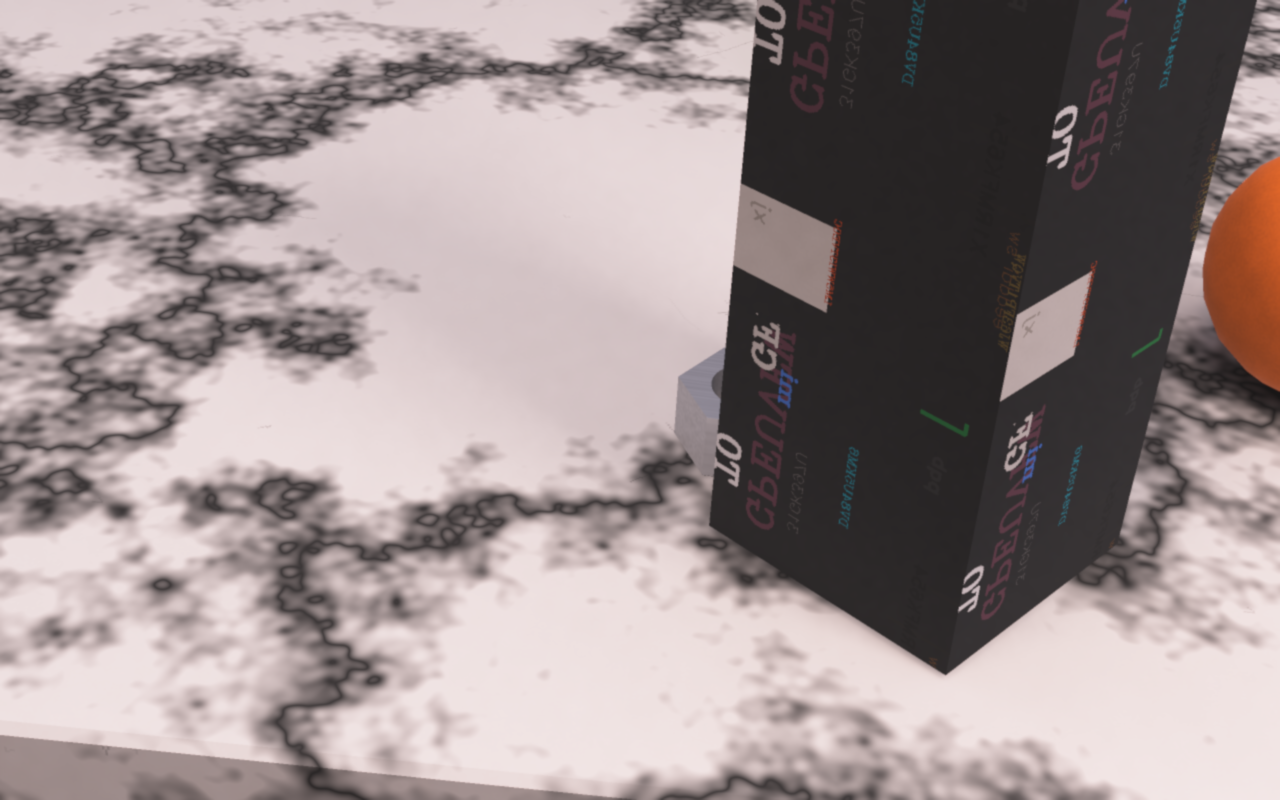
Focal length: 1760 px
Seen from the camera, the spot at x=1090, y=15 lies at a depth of 11.4 inches.
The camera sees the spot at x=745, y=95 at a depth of 24.1 inches.
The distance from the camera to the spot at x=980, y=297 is 12.7 inches.
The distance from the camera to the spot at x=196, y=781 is 13.6 inches.
